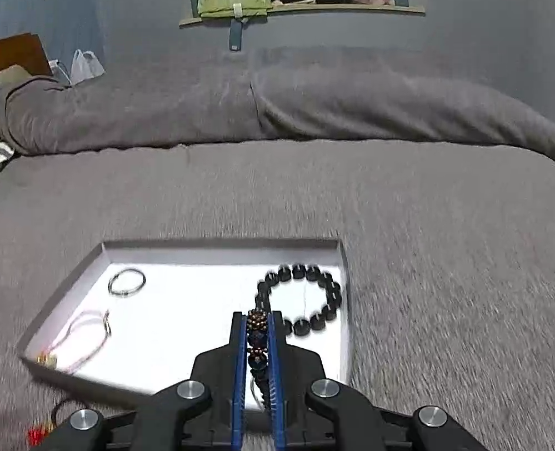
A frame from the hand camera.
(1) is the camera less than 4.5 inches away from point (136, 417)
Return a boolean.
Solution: True
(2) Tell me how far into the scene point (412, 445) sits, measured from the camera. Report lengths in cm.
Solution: About 6 centimetres.
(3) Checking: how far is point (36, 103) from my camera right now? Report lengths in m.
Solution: About 0.99 metres.
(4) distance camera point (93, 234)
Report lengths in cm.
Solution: About 48 centimetres.
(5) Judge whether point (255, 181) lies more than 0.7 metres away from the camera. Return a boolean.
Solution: False
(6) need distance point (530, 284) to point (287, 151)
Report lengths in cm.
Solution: About 49 centimetres.
